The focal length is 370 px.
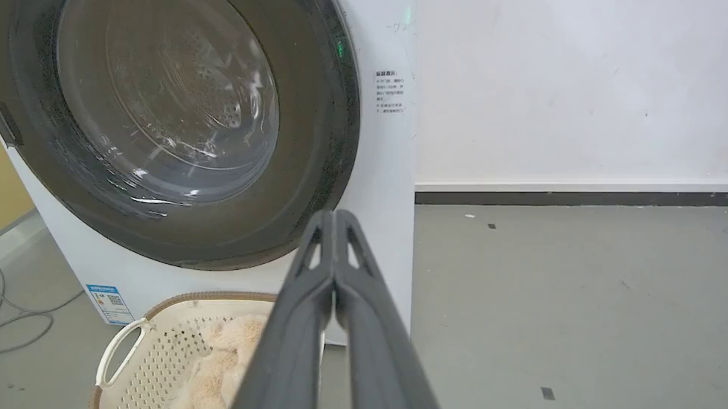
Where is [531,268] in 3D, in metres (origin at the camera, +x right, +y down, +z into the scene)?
(0.375, 0.143, 0.857)

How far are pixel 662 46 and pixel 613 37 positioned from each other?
0.366 feet

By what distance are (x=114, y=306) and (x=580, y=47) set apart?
1.133m

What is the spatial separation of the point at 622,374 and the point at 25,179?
102.5 centimetres

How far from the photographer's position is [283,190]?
464 mm

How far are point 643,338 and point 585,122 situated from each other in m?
0.507

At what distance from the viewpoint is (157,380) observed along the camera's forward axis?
564 millimetres

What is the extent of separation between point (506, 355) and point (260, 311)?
1.445ft

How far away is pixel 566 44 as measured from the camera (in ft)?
2.750

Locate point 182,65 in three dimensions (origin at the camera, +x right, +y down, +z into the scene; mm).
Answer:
(-240, -186, 458)

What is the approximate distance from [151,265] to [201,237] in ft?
0.534

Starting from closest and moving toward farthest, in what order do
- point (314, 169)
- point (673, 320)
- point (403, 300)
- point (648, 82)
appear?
1. point (314, 169)
2. point (403, 300)
3. point (673, 320)
4. point (648, 82)

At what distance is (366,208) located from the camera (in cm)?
49.0

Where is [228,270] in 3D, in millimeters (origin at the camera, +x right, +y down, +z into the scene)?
(-204, 99, 532)

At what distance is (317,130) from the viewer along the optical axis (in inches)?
16.17

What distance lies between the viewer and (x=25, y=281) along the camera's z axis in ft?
2.885

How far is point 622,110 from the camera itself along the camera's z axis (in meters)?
0.907

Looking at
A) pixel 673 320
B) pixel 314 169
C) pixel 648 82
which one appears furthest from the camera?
pixel 648 82

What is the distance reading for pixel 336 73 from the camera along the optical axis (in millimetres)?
363

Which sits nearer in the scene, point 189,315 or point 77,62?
point 77,62

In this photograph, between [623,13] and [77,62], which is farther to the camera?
[623,13]

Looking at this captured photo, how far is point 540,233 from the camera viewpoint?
3.146 ft

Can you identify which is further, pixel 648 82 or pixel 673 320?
pixel 648 82
